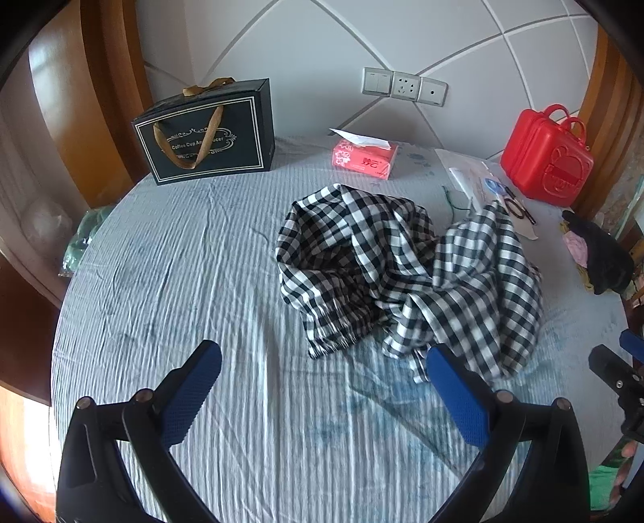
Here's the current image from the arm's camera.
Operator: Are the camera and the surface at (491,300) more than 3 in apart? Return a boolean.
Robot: True
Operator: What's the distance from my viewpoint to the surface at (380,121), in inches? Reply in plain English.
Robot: In camera coordinates, the surface at (380,121) has a depth of 25.4 in.
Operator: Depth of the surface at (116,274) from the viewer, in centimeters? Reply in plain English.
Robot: In this image, the depth of the surface at (116,274) is roughly 33.7 cm.
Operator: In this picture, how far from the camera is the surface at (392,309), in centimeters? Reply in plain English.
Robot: The camera sees the surface at (392,309) at a depth of 25.6 cm.
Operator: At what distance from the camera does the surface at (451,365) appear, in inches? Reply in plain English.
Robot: Along the camera's viewing axis, the surface at (451,365) is 3.5 in out.
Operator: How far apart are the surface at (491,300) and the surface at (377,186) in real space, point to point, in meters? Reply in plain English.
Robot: A straight line from the surface at (491,300) to the surface at (377,186) would be 0.332 m long.
